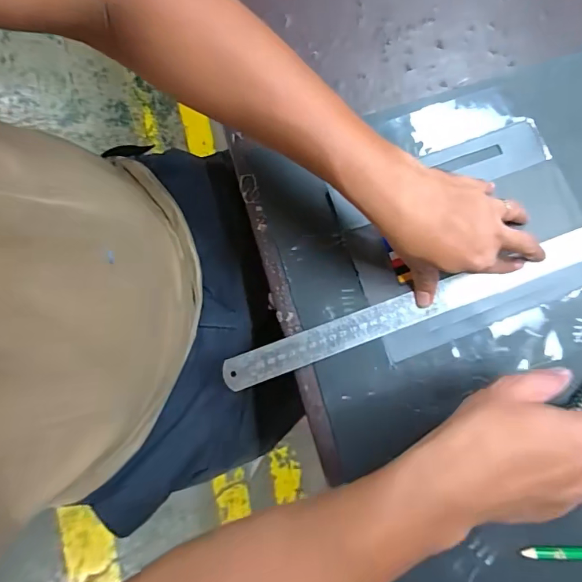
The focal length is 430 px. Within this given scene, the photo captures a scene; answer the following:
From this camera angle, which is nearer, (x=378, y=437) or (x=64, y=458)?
(x=64, y=458)

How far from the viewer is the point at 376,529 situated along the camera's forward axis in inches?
11.19

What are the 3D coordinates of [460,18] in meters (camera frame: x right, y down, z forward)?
(0.184, -0.294, 0.392)

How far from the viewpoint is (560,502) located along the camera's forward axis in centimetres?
27.1

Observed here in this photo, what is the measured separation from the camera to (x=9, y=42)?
4.221 ft

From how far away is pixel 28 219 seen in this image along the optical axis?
263 mm

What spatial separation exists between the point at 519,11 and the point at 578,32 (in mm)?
66

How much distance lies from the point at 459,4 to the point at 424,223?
29.1 cm

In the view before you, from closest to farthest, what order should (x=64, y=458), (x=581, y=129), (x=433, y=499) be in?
(x=433, y=499) → (x=64, y=458) → (x=581, y=129)

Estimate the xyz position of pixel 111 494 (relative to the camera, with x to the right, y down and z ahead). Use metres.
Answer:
(-0.167, 0.189, 0.498)

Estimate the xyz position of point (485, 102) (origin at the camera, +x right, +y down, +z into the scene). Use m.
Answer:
(0.203, -0.196, 0.391)

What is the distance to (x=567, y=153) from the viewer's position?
1.253ft

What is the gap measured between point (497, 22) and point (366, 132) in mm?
263

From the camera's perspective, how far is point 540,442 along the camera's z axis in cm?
26.7

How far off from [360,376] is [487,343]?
4.75 inches

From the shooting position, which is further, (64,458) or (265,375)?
(265,375)

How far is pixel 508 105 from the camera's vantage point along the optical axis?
0.388m

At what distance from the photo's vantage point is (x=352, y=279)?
1.338 feet

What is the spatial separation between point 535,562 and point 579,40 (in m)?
0.495

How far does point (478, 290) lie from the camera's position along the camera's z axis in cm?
39.0

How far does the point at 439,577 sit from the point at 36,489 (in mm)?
311

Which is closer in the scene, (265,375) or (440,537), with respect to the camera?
(440,537)

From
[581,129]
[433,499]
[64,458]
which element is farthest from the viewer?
[581,129]
